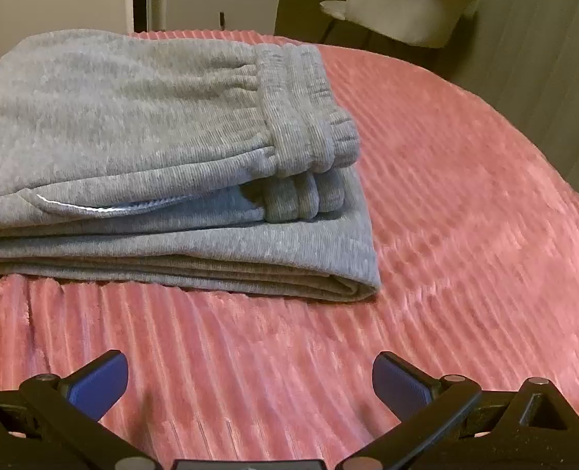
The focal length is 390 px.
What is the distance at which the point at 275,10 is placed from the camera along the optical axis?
118.3 cm

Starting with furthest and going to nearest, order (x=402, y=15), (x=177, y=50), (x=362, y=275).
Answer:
(x=402, y=15)
(x=177, y=50)
(x=362, y=275)

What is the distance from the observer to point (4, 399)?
0.222ft

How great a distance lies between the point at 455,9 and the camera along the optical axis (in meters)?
1.026

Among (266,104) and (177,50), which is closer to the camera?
(266,104)

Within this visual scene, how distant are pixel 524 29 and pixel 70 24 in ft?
5.715

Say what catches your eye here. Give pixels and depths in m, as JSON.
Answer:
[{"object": "pale upholstered chair", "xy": [410, 2], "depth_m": 1.007}, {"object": "bedspread", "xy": [477, 235], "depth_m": 0.285}]

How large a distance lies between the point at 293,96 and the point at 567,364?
0.873 feet

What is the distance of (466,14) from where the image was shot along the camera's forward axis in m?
1.209

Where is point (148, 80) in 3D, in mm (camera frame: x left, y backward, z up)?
(103, -262, 119)

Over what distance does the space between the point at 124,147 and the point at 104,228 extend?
67 millimetres

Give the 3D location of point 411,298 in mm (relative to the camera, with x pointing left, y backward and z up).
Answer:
(-79, -239, -39)

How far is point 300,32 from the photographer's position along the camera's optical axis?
4.271ft

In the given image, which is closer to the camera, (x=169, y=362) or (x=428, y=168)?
(x=169, y=362)

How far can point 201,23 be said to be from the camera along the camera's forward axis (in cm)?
116.6

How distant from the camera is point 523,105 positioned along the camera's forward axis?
1.074 m

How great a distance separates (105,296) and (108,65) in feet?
0.638

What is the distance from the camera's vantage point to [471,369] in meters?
0.203
